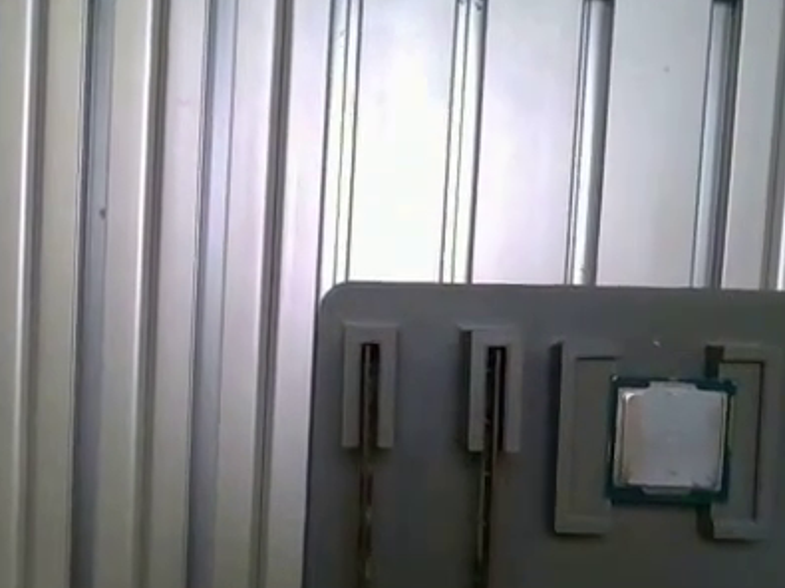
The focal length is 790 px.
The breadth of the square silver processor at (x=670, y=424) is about 3 cm.
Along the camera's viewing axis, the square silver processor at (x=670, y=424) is 23 cm out.
